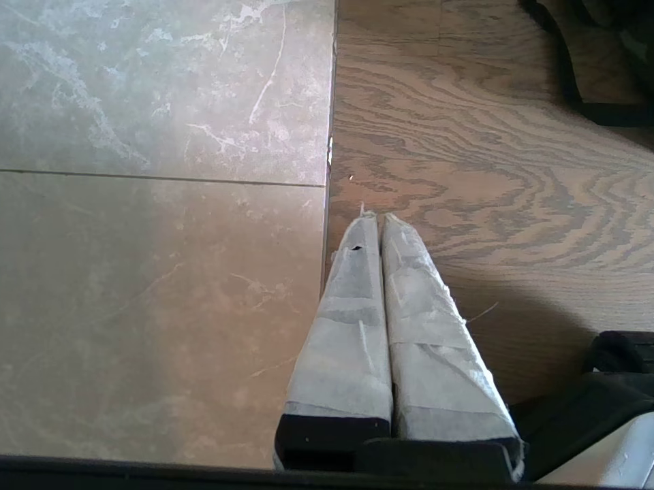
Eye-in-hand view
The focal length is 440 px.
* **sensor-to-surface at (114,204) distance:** 57.4 centimeters.
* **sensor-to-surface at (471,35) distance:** 53.1 centimeters.
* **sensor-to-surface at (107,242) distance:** 57.8 centimeters.
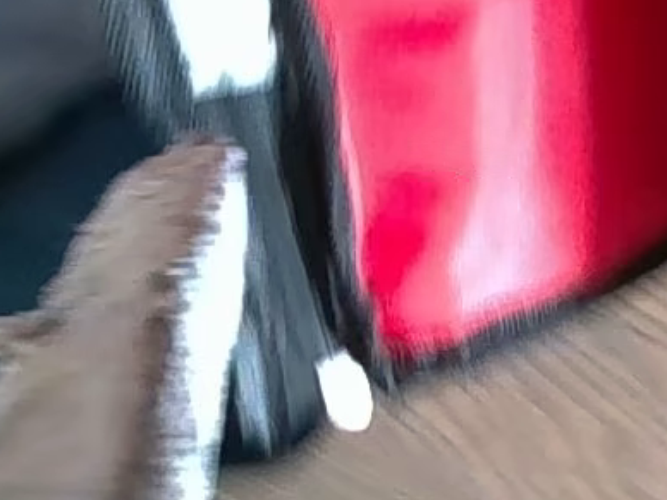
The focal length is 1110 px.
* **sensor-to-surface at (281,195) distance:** 18.6 centimeters.
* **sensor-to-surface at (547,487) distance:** 42.1 centimeters.
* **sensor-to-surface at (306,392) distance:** 20.7 centimeters.
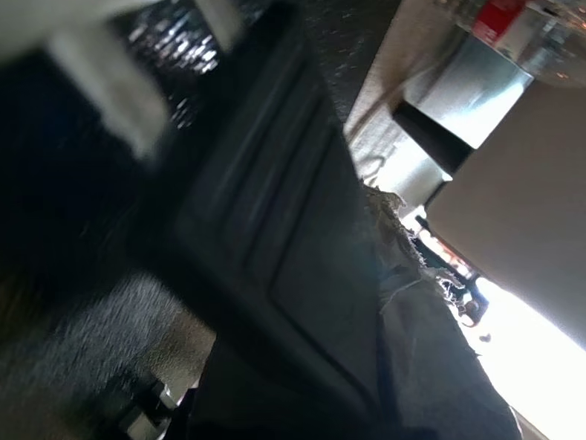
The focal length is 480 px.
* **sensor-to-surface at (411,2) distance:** 43.9 centimeters.
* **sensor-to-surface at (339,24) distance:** 35.5 centimeters.
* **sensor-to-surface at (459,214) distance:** 67.7 centimeters.
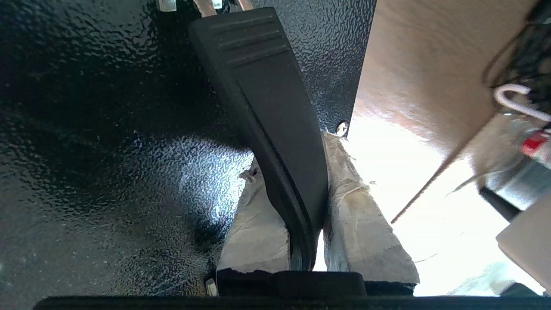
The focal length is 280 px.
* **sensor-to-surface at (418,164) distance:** 69.8 centimeters.
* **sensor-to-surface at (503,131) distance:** 73.9 centimeters.
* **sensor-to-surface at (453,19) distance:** 49.6 centimeters.
